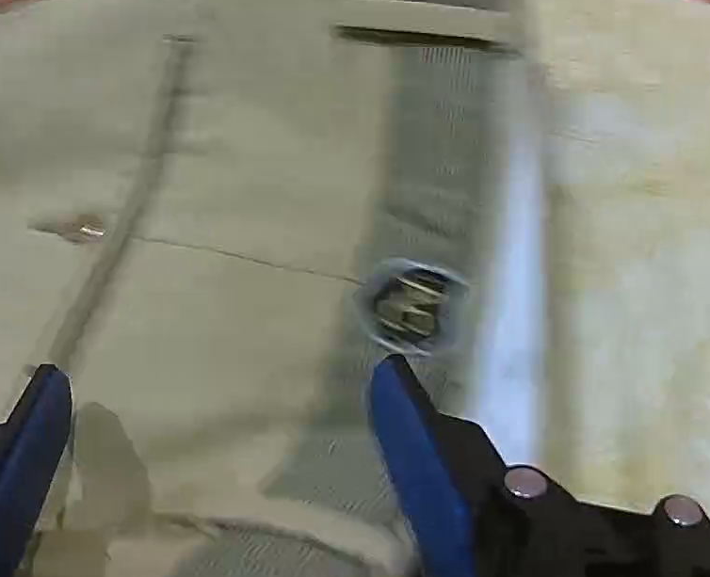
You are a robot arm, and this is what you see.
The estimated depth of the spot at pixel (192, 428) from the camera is 12.2 cm.
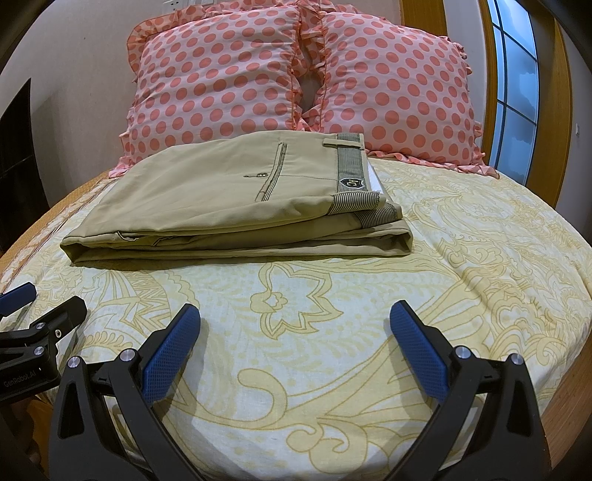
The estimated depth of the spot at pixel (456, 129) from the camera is 36.4 cm.
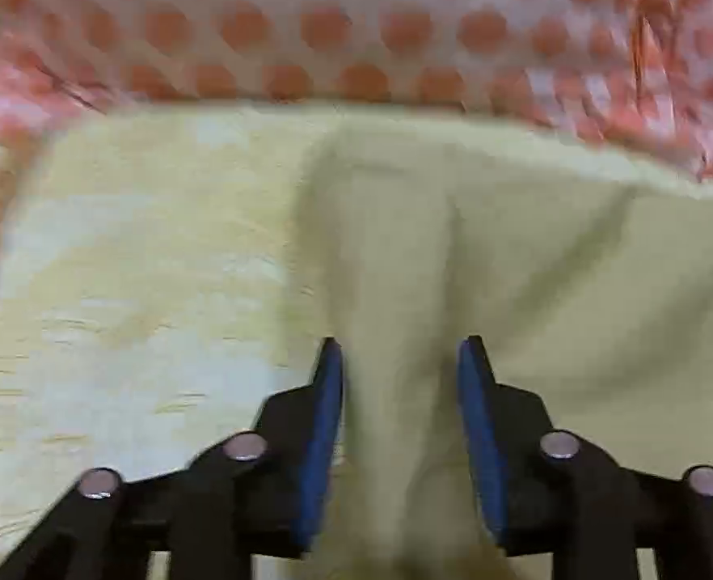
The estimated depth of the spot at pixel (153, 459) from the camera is 15.2 cm.
